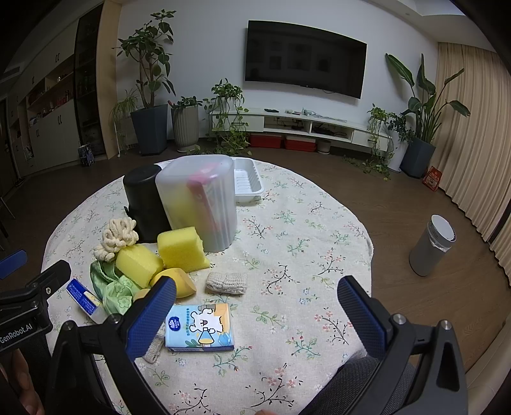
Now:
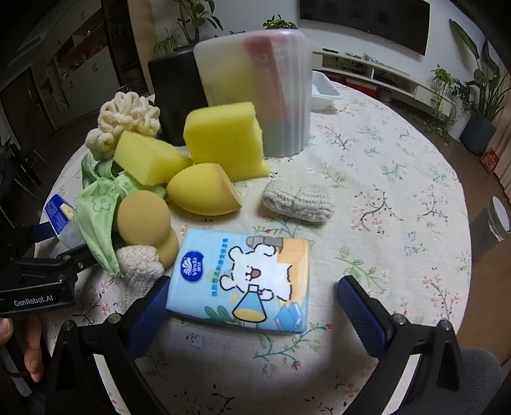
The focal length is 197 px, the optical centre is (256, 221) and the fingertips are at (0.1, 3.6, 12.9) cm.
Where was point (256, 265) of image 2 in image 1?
[204, 318]
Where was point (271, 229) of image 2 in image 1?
[213, 300]
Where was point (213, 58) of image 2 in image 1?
[169, 191]
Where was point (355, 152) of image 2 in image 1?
[269, 238]
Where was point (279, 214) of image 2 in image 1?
[216, 291]
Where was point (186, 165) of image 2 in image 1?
[161, 269]
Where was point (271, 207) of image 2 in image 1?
[211, 289]
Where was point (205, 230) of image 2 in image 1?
[177, 305]
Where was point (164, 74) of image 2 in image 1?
[136, 194]
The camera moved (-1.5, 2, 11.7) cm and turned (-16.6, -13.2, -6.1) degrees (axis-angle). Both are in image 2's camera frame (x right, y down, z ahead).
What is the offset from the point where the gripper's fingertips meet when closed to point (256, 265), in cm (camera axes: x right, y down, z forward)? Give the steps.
Same point in image 1: (204, 318)
Lens distortion: too large to triangulate
Estimated depth ≈ 9.8 cm
Right of the camera = (x − centre x) × depth / focal length = (256 − 256) × 9.8 / 197 = 0.0 cm
Down from the camera = (y − centre y) × depth / focal length = (265 − 221) × 9.8 / 197 = 2.2 cm
Offset = (right, down, depth) − fingertips = (0.0, 2.2, 9.8) − (0.1, 3.6, 12.9) = (-0.1, -1.4, -3.1) cm
If I closed now, would that point be between the fingertips? no
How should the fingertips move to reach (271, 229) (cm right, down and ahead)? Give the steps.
Same point in image 1: (213, 300)
Lens distortion: too large to triangulate
Estimated depth ≈ 14.1 cm
Right of the camera = (x − centre x) × depth / focal length = (271 − 256) × 14.1 / 197 = 1.1 cm
Down from the camera = (y − centre y) × depth / focal length = (229 − 221) × 14.1 / 197 = 0.6 cm
Offset = (right, down, depth) − fingertips = (1.1, 0.6, 14.1) − (0.1, 3.6, 12.9) = (1.0, -3.0, 1.2) cm
If I closed now, would that point be between the fingertips? no
